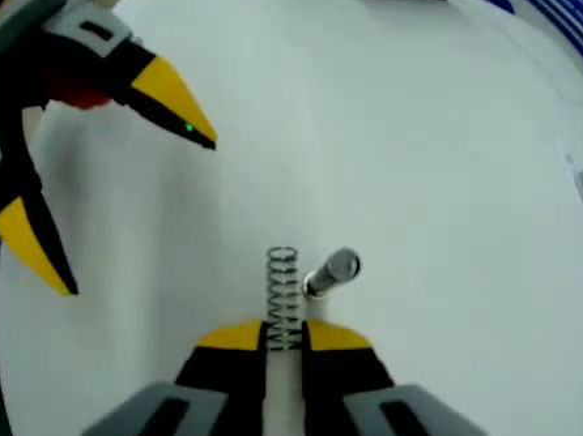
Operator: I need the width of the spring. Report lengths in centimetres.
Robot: 1.7
